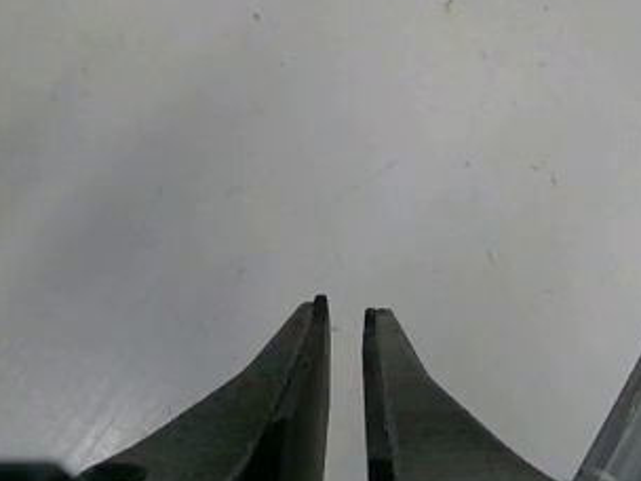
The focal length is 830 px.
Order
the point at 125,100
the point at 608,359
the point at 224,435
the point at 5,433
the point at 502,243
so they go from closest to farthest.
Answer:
1. the point at 224,435
2. the point at 5,433
3. the point at 125,100
4. the point at 502,243
5. the point at 608,359

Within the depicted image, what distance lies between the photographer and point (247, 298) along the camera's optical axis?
359 mm

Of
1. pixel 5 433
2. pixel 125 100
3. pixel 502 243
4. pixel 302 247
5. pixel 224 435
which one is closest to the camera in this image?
pixel 224 435

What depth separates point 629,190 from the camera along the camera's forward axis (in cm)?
45.7

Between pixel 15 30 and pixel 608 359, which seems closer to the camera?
pixel 15 30

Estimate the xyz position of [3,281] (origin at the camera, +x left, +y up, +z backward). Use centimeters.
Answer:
(11.9, -1.5, -31.8)

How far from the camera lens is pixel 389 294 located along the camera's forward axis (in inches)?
15.33

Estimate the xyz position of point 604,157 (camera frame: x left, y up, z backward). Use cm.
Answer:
(-15.8, 4.6, -44.9)

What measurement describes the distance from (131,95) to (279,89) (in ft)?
0.213

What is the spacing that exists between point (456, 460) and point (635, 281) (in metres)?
0.412

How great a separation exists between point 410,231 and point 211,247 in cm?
9.8

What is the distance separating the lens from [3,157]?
0.319 m

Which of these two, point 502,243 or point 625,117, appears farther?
point 625,117

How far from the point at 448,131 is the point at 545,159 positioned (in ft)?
0.205

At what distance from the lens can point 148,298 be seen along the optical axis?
341 mm

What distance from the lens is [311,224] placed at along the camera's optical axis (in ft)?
1.223

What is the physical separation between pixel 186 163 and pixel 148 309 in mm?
62

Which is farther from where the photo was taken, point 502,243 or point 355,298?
point 502,243

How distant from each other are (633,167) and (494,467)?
1.364 ft

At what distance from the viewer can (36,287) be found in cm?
32.3

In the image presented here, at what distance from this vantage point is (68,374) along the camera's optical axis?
12.91 inches

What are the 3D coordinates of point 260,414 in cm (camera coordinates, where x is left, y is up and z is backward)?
(0.7, -2.0, -9.4)

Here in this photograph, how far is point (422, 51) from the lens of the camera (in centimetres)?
40.0
